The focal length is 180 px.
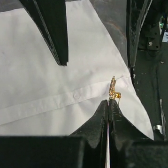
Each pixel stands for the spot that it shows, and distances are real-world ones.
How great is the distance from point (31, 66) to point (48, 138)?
37.8 centimetres

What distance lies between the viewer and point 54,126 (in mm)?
362

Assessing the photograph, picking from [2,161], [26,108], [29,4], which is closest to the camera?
[2,161]

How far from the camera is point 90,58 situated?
417 mm

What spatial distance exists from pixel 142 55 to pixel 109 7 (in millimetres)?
159

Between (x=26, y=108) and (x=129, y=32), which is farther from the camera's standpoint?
(x=26, y=108)

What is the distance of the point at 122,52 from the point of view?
0.439m

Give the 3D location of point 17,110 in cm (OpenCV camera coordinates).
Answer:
(-12.2, 4.8, 36.3)

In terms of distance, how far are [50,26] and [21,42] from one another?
31.0 centimetres

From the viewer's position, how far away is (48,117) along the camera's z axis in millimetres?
366

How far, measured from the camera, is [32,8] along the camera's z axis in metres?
0.118

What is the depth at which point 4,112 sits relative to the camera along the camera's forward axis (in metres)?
0.360

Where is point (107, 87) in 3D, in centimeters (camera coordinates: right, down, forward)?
(5.1, 0.7, 39.2)

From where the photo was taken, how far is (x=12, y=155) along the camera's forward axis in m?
0.034

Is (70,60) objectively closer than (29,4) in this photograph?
No

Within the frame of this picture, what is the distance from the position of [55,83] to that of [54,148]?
1.180 ft

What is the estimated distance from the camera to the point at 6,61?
0.394 meters

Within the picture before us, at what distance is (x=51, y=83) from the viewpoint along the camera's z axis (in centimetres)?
38.9

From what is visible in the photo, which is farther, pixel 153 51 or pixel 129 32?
pixel 153 51

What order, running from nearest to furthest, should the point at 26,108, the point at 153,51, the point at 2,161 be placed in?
the point at 2,161
the point at 26,108
the point at 153,51

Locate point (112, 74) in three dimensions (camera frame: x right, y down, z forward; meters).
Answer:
(0.064, -0.021, 0.405)

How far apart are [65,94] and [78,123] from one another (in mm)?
64

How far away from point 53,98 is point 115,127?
0.300 metres
